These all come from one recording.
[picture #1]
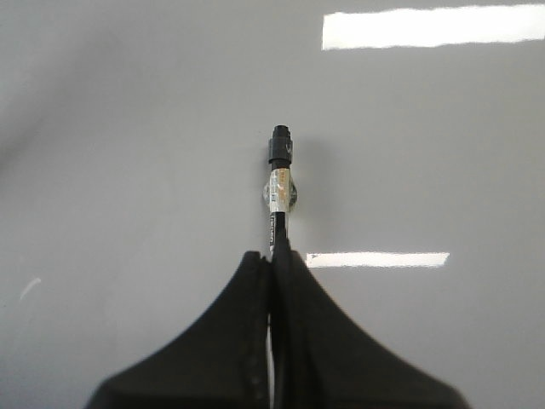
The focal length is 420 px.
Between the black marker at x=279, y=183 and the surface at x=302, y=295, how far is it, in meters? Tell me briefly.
I'd say 0.210 m.
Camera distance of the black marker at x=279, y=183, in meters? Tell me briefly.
Around 0.304 m.
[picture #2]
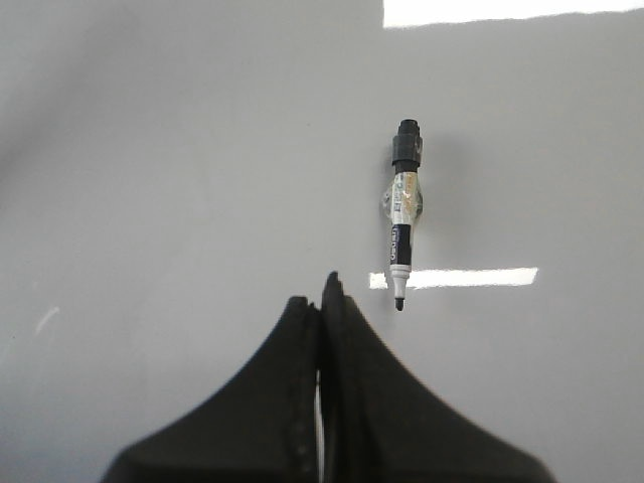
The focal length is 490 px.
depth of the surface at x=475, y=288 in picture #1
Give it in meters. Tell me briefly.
Roughly 0.354 m from the viewpoint.
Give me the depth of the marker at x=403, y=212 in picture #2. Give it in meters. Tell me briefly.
0.341 m.
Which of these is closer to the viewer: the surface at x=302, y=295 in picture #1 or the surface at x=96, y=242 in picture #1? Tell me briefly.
The surface at x=302, y=295 in picture #1 is nearer the lens.
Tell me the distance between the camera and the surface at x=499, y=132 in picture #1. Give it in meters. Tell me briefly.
The surface at x=499, y=132 in picture #1 sits about 0.387 m away.
